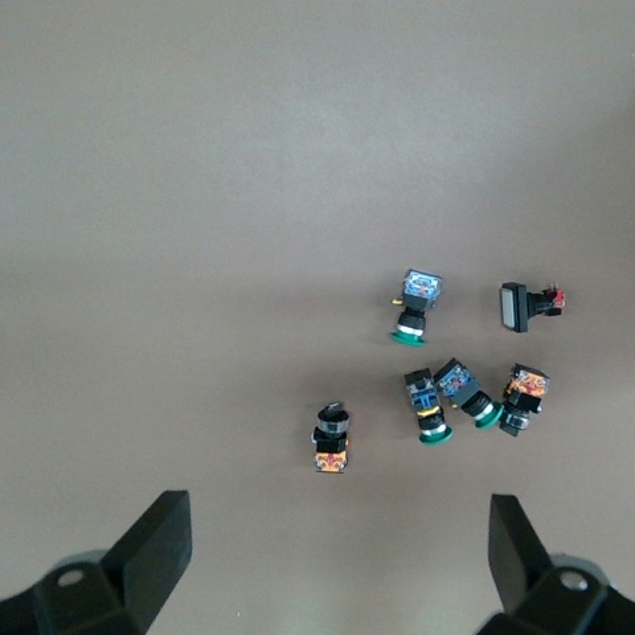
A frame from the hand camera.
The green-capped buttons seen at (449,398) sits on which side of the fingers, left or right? Right
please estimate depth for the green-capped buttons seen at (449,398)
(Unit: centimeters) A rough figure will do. 57 cm
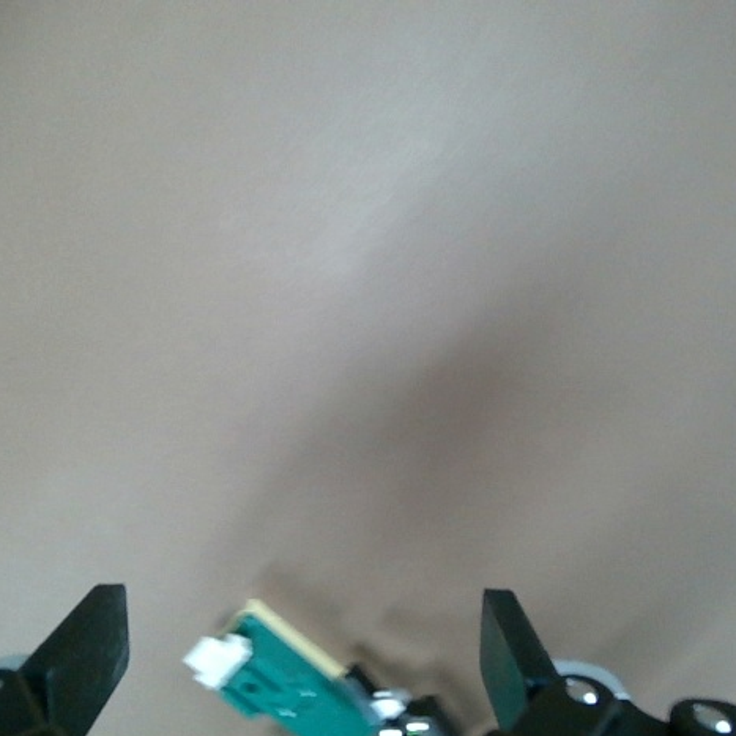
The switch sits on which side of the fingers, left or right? Left
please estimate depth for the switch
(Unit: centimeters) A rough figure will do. 39 cm
